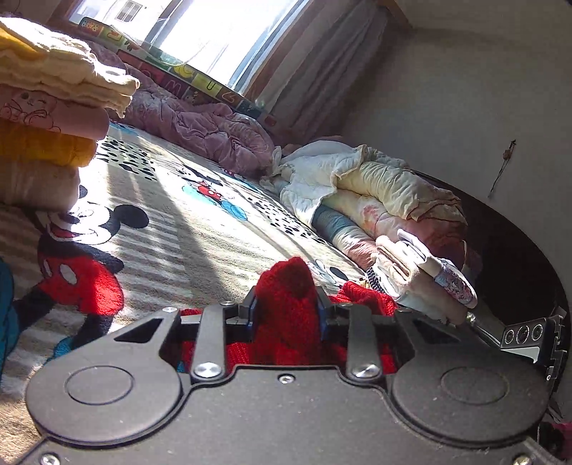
With pixel x=218, y=224 set to zero depth, pixel x=491, y=273 sits at 17.6 in.
The camera sees pixel x=116, y=299 at a depth of 7.5 in.
With pixel x=450, y=103 set to zero depth, pixel x=386, y=28 sits at 12.3 in.
